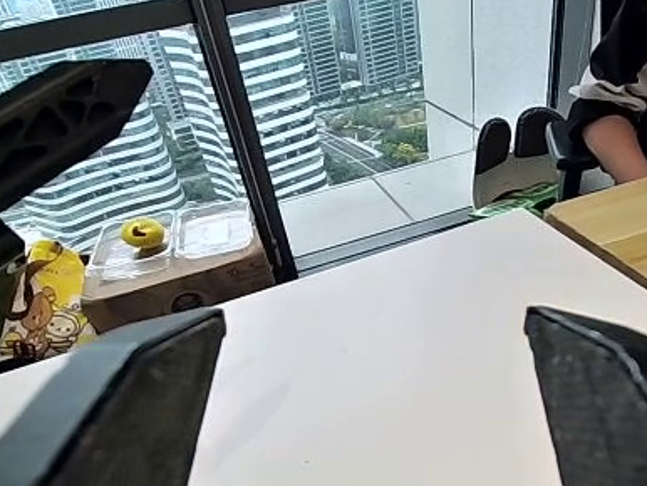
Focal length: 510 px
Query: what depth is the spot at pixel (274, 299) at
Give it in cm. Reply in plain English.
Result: Relative to the camera, the spot at pixel (274, 299) sits at a depth of 52.1 cm.
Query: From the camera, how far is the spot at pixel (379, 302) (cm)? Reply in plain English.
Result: Relative to the camera, the spot at pixel (379, 302) sits at a depth of 47.8 cm.
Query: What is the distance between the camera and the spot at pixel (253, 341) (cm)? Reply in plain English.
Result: The range from the camera to the spot at pixel (253, 341) is 47.3 cm.
